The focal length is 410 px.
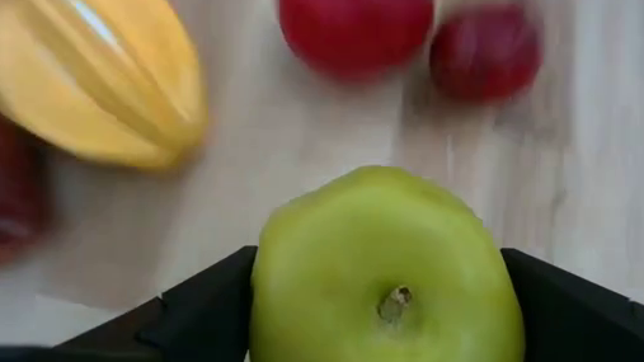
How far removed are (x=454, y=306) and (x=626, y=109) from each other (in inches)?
7.09

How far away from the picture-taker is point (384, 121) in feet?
0.65

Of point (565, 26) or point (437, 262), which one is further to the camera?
point (565, 26)

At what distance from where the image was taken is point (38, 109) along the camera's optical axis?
6.39 inches

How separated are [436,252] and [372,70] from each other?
11.4 cm

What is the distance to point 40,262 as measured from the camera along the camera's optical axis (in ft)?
0.61

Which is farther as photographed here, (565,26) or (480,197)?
(565,26)

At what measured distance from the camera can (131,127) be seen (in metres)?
0.16

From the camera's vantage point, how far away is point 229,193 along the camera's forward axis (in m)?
0.19

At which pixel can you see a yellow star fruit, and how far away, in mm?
[94, 71], 160 mm

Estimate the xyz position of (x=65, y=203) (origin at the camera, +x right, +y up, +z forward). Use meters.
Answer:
(-0.118, -0.011, 0.194)

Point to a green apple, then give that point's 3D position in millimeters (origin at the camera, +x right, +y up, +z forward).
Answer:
(386, 300), at (13, -25, 84)

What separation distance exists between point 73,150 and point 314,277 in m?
0.13

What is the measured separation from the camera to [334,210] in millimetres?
85

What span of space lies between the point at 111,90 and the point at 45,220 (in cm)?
5.9

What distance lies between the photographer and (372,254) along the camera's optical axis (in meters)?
0.08

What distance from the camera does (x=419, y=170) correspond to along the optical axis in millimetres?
191

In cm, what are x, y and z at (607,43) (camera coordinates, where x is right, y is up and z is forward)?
(14.8, 7.1, 20.6)

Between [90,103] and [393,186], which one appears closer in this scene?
[393,186]
